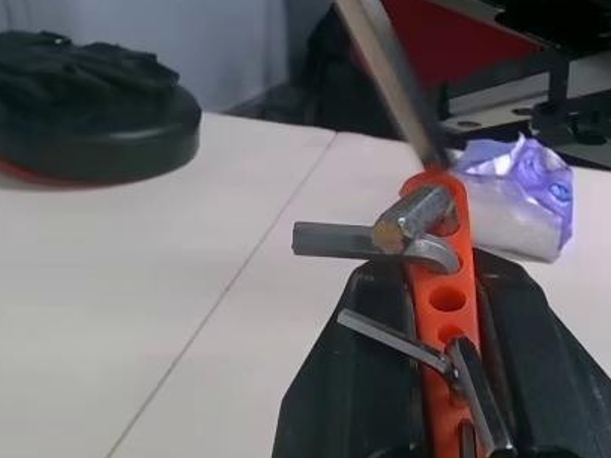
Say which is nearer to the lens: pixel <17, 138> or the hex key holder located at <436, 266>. hex key holder located at <436, 266>
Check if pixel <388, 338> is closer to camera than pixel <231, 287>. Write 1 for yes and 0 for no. 1
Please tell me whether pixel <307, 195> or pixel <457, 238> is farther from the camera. pixel <307, 195>
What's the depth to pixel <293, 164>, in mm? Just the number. 577
